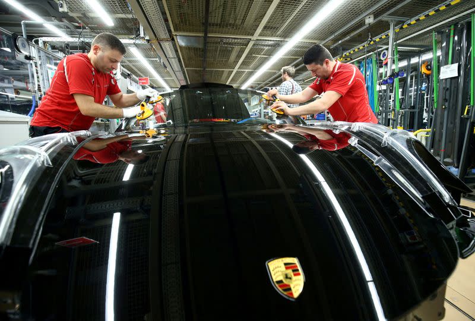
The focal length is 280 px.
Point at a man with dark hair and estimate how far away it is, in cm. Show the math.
Pixel: (85, 91)
Edges: (29, 135), (126, 50)
Size in pixels = √((126 - 29)² + (135 - 50)²) = 129 px
True size ≈ 79.9 cm
Distance from the camera = focal length · true size / size in pixels = 280 · 79.9 / 129 = 173.4 cm
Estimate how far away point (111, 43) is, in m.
1.79
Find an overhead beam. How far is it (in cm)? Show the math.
Pixel: (237, 36)
Edges: (172, 32), (320, 41)
Size in pixels = √((320 - 172)² + (41 - 32)²) = 148 px
True size ≈ 244.9 cm
Distance from the camera = focal length · true size / size in pixels = 280 · 244.9 / 148 = 463.3 cm
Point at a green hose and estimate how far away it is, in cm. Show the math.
Pixel: (435, 69)
Edges: (433, 31), (436, 107)
Size in pixels = √((436 - 433)² + (107 - 31)²) = 76 px
True size ≈ 102.4 cm
Distance from the camera = focal length · true size / size in pixels = 280 · 102.4 / 76 = 377.3 cm
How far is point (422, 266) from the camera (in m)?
0.95
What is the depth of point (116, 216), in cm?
99.2
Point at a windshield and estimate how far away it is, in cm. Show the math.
Pixel: (209, 109)
Edges: (120, 125), (298, 117)
Size in pixels = √((298 - 120)² + (125 - 117)²) = 178 px
True size ≈ 121.5 cm
Distance from the camera = focal length · true size / size in pixels = 280 · 121.5 / 178 = 191.1 cm
